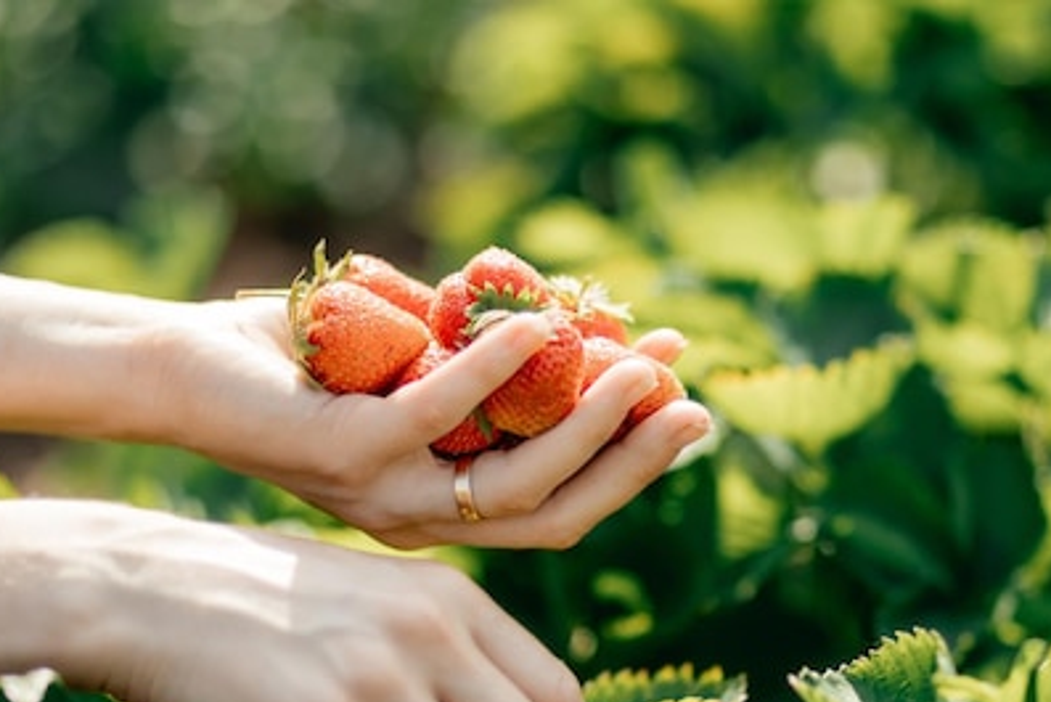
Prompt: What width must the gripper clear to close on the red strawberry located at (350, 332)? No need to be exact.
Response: 30 mm

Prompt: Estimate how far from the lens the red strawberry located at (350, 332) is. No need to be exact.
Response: 846 mm

